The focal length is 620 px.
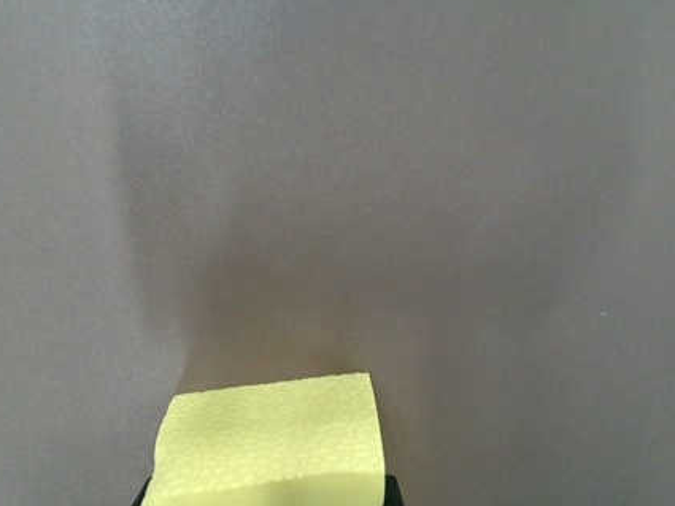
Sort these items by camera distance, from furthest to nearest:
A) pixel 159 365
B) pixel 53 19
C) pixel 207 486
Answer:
1. pixel 159 365
2. pixel 53 19
3. pixel 207 486

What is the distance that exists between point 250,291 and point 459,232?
0.210ft

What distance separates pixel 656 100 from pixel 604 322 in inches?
2.60

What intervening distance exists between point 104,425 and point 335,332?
0.078 meters

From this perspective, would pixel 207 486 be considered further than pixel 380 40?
No

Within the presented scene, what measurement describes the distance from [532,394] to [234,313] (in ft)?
0.317

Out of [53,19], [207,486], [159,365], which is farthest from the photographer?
[159,365]

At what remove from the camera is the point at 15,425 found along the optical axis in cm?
18.3

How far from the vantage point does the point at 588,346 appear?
19.1cm

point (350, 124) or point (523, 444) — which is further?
point (523, 444)

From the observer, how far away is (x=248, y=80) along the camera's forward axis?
16.9 cm

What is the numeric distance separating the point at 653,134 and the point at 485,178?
0.162 feet

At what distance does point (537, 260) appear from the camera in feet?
0.606

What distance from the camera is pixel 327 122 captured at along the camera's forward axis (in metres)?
0.173

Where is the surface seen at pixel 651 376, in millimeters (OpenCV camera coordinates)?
(99, 39, 195)

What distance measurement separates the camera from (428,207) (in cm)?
18.0

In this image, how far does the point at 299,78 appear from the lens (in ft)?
0.559

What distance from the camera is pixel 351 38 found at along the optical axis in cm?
16.9

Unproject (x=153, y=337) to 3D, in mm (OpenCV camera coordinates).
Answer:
(-55, 25, 182)

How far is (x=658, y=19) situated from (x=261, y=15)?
108 millimetres

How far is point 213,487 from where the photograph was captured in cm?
12.8

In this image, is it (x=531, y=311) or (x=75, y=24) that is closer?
(x=75, y=24)

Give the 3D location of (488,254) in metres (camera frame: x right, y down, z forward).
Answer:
(0.044, 0.001, 0.184)
